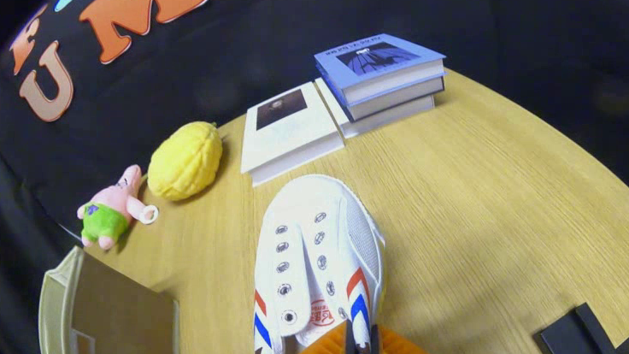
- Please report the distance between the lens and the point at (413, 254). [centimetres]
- About 24.6 cm.
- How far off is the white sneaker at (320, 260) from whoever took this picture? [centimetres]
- Around 14.7 cm.
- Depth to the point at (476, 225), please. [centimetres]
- About 23.9 cm.
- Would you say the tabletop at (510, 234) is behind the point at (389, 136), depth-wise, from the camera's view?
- nope
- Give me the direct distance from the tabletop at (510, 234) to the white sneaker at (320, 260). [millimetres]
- About 194 mm, straight-line.
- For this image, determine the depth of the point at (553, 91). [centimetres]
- 55.1 cm from the camera.
